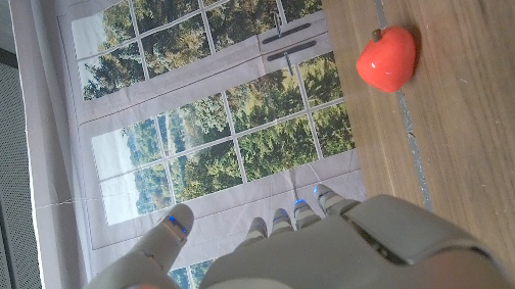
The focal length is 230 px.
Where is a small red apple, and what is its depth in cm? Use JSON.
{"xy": [388, 57], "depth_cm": 23.9}
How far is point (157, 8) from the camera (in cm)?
63.4
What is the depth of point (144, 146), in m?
0.617
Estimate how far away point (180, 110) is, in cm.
60.9
